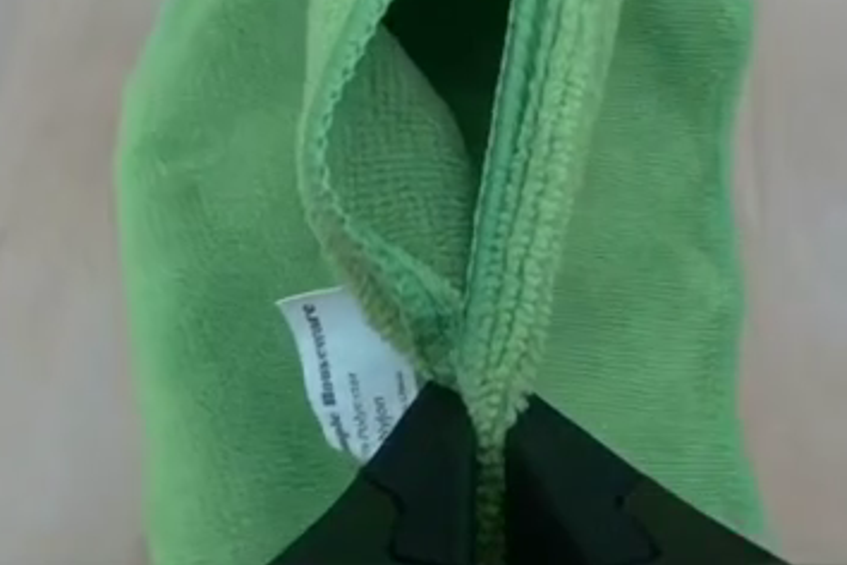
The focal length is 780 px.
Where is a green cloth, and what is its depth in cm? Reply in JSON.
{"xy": [520, 51], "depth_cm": 10.3}
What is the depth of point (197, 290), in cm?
15.0
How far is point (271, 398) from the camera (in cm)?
14.5
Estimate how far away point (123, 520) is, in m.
0.155
